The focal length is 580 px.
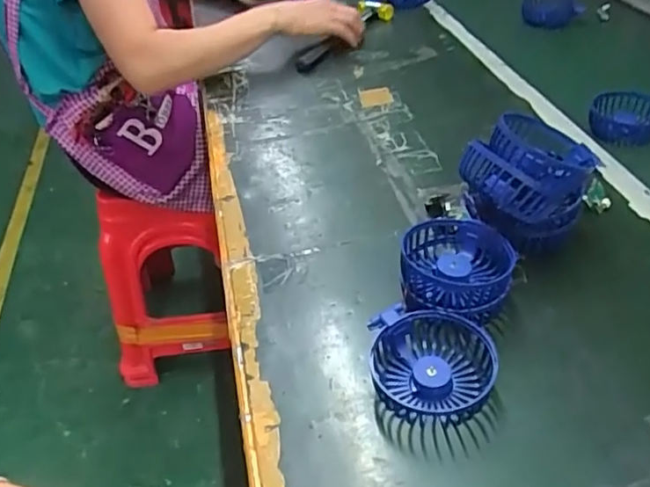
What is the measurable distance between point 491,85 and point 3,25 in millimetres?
645

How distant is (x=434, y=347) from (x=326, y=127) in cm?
36.0

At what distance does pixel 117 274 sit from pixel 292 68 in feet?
1.836

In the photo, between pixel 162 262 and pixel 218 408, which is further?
pixel 162 262

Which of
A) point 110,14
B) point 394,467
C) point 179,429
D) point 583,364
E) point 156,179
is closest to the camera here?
point 394,467

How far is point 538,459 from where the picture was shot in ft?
1.254

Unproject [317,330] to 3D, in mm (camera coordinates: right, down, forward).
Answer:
(-6, 72, 479)

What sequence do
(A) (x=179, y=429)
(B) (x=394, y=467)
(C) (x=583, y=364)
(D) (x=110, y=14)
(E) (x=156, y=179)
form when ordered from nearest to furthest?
(B) (x=394, y=467) < (C) (x=583, y=364) < (D) (x=110, y=14) < (E) (x=156, y=179) < (A) (x=179, y=429)

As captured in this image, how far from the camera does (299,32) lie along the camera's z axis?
87.4 centimetres

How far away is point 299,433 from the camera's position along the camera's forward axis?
0.414m

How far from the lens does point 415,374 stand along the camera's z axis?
0.424 m

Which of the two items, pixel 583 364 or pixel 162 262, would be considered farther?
pixel 162 262

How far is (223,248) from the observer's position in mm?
577

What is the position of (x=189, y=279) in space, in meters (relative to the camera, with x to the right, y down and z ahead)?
(-0.359, 0.097, 1.560)

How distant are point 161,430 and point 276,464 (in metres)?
0.896

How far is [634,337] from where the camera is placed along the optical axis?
447 millimetres

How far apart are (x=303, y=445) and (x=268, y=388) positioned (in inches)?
2.17

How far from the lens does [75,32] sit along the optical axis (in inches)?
31.78

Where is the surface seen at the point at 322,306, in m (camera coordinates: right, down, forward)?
(-0.002, 0.054, 0.501)

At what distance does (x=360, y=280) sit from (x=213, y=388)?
2.658 ft

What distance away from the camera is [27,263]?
5.317ft

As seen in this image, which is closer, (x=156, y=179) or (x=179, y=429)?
(x=156, y=179)

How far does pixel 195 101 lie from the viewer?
97.0 cm
